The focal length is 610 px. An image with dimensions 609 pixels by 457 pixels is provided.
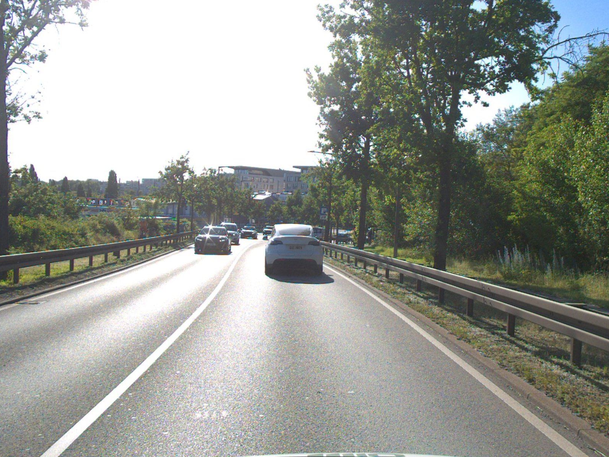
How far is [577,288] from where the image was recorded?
1723 cm

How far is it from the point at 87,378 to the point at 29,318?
175 inches

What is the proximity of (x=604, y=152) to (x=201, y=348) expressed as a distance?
54.0 ft

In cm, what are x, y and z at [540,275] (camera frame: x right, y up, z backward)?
(764, -147, -1967)

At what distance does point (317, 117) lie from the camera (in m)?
27.9

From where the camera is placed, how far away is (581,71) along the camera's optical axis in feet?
46.2

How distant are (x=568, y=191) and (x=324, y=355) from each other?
69.1ft

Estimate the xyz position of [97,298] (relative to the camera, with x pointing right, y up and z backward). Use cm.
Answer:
(-431, -140, -1294)

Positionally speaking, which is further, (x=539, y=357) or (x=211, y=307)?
(x=211, y=307)

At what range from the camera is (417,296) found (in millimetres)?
13187

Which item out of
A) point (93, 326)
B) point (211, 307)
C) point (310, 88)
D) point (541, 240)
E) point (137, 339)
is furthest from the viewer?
point (310, 88)

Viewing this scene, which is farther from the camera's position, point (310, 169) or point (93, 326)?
point (310, 169)

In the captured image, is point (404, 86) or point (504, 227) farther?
point (504, 227)

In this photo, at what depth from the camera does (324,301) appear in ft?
41.7

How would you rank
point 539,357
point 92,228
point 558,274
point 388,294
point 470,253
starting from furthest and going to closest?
point 92,228 → point 470,253 → point 558,274 → point 388,294 → point 539,357

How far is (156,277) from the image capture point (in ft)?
59.9

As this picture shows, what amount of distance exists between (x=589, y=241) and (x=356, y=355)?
15700 millimetres

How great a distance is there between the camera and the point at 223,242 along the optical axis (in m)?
35.0

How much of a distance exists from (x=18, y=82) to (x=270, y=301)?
340 inches

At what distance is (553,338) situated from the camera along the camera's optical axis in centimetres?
843

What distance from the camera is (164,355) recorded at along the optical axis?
24.3ft

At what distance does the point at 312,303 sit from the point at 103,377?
6.56 meters

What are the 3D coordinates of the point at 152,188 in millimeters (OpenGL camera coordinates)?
(-12221, 3084, -49842)
